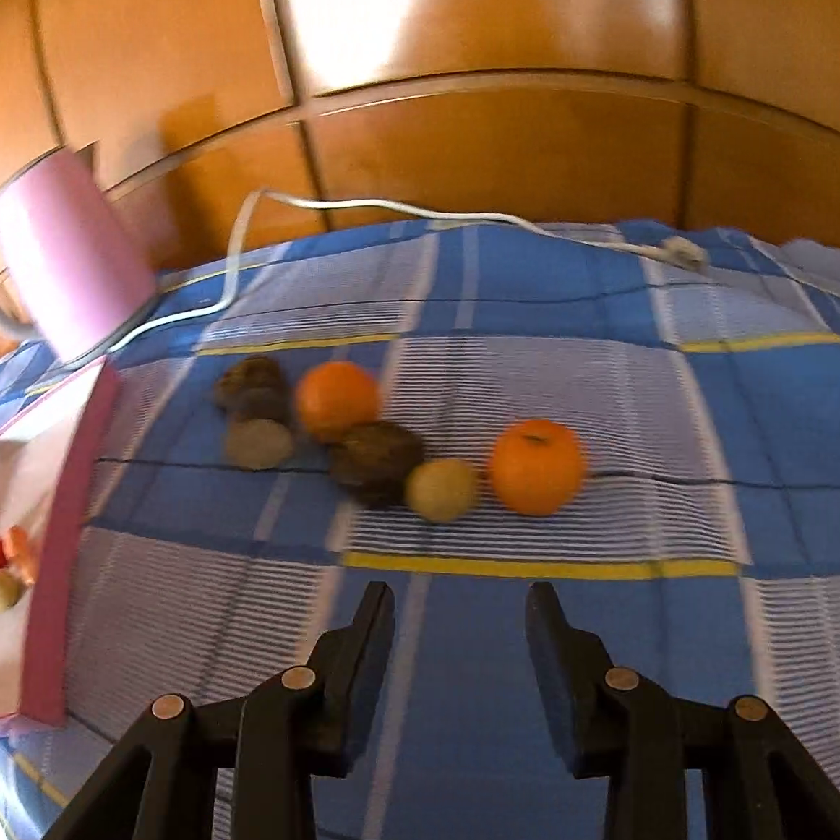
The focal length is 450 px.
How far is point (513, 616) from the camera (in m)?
0.16
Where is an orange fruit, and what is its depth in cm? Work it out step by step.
Pixel: (538, 457)
Edge pixels: (525, 515), (549, 421)
Apparent span = sqrt((549 - 525)**2 + (515 - 421)**2) = 97 px
Actual span ~ 3.8 cm
Distance from the camera = focal length * actual span / apparent span = 450 * 3.8 / 97 = 17.6 cm
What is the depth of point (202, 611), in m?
0.17
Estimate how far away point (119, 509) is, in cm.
20.6
